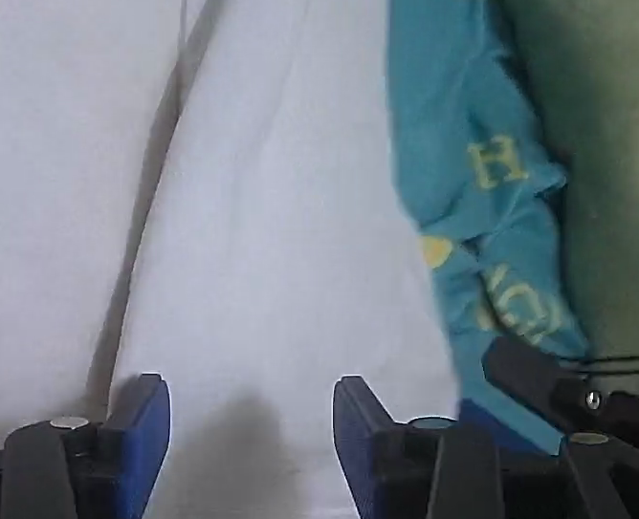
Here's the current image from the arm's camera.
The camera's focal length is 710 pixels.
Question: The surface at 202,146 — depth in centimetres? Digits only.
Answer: 21.6

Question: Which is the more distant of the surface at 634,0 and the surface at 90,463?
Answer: surface at 634,0

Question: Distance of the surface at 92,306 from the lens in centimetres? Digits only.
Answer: 18.9

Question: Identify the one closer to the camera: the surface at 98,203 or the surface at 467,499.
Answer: surface at 467,499

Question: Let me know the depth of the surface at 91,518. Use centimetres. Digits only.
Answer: 9.9

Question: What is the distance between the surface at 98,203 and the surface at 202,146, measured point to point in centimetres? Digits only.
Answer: 3.9

